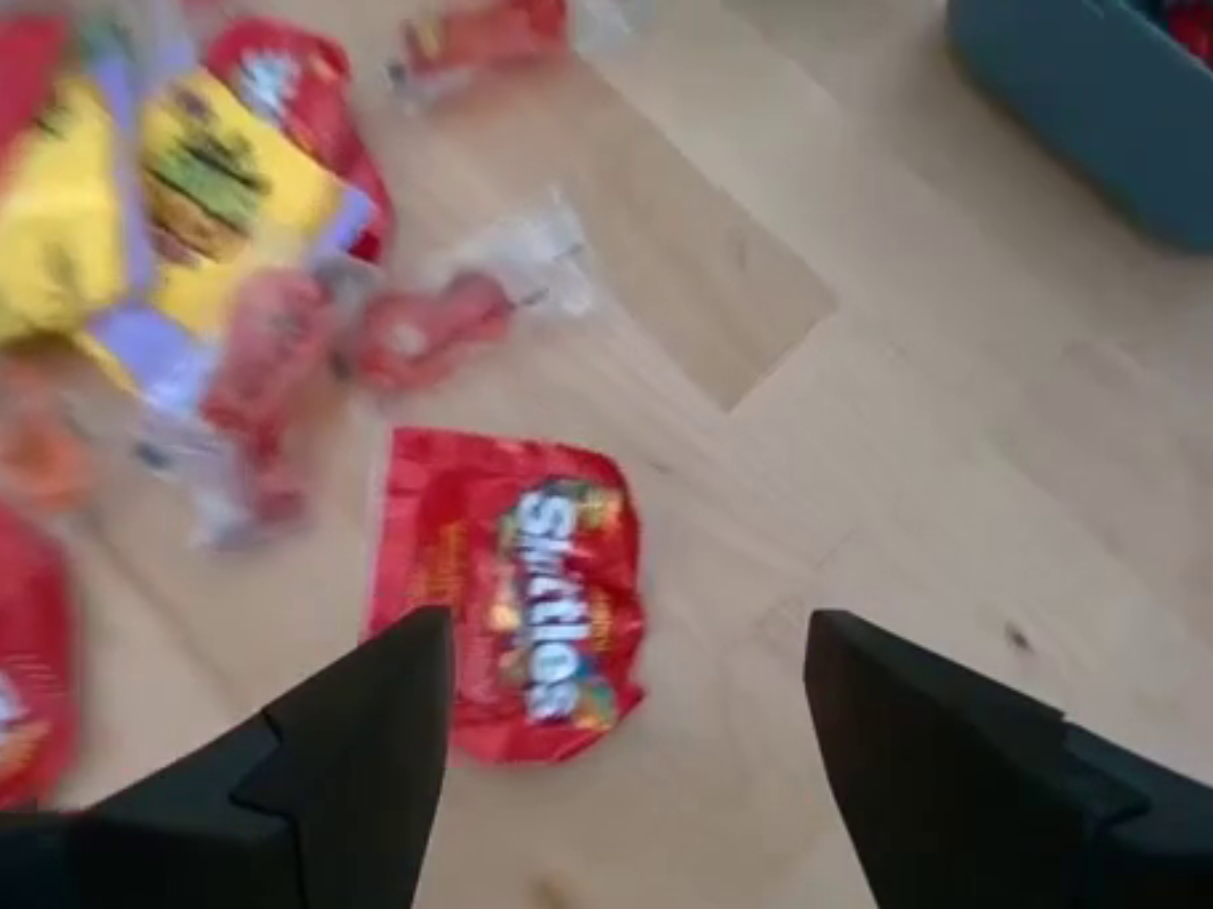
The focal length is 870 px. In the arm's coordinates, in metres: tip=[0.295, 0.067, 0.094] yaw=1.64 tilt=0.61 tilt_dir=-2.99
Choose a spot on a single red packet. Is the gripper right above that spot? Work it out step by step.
Single red packet: pixel (515, 627)
Going straight down, the gripper lands at: (616, 665)
Offset right in the picture ≈ -0.024 m
Offset up in the picture ≈ 0.008 m
Picture right, in the arm's axes = (cos(yaw), sin(yaw)) = (cos(1.64), sin(1.64)) = (-0.069, 0.998)
Picture up, in the arm's axes = (-sin(yaw), cos(yaw)) = (-0.998, -0.069)
Move = offset right × picture right + offset up × picture up = -0.024 × (-0.069, 0.998) + 0.008 × (-0.998, -0.069) = (-0.006, -0.025) m
Goal = tip + move = (0.295, 0.067) + (-0.006, -0.025) = (0.289, 0.042) m
Length of the move = √((-0.006)² + (-0.025)²) = 0.026 m
Lined up (within 0.02 m)? 0.026 ≥ 0.02, so no
